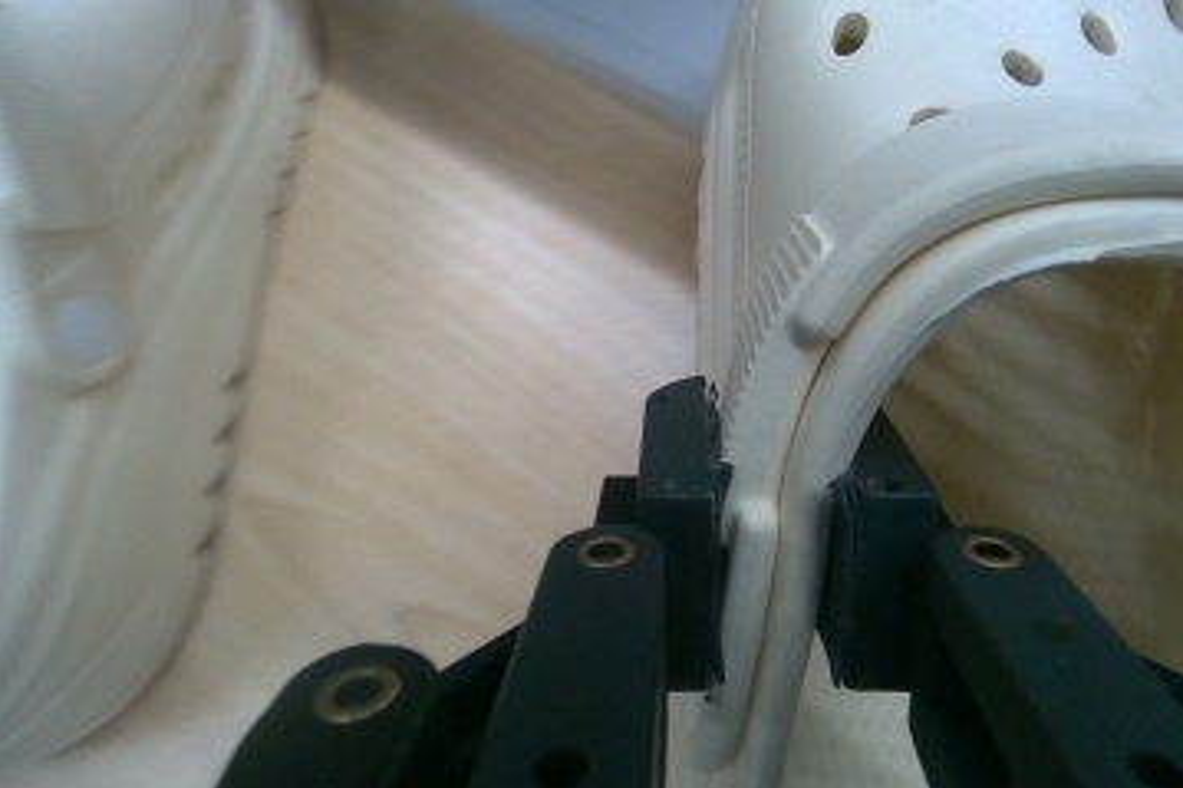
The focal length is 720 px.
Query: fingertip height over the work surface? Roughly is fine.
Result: The tips are 8 centimetres up.
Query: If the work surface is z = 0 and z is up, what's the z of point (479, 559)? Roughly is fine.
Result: It's 0 centimetres up.
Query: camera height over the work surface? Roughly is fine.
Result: The camera is at 19 centimetres.
